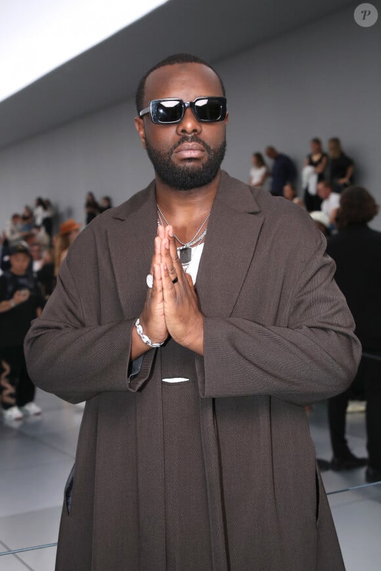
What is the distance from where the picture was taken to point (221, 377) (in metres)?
1.59

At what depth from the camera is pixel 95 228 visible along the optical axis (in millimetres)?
1887

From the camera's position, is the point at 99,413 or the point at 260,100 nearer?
the point at 99,413

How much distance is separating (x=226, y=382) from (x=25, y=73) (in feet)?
49.6

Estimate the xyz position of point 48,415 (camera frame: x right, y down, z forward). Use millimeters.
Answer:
(-1101, 1010, 5918)

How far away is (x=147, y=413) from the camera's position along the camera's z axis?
1700mm

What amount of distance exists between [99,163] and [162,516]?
19882 mm

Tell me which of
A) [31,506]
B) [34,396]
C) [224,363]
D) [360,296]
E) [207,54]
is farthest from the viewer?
[207,54]

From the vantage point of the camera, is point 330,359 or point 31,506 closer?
point 330,359

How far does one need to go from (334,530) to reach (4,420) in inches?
175

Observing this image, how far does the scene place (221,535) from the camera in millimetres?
1632

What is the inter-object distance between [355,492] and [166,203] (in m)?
2.52

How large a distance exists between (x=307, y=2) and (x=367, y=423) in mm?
9313

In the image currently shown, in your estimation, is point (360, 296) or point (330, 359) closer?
point (330, 359)

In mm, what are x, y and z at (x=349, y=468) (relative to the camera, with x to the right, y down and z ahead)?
(1013, 1167, 4859)

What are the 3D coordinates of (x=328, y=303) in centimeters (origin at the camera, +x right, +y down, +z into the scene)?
(30, 4, 164)

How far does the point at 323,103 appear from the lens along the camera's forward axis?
1325cm

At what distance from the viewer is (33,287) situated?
6324mm

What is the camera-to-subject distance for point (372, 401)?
193 inches

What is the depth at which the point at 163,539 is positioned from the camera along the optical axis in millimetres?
1662

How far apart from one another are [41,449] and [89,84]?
14.0m

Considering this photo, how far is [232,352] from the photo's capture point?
1594 mm

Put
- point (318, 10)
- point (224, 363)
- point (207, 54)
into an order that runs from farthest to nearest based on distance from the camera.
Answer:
point (207, 54), point (318, 10), point (224, 363)
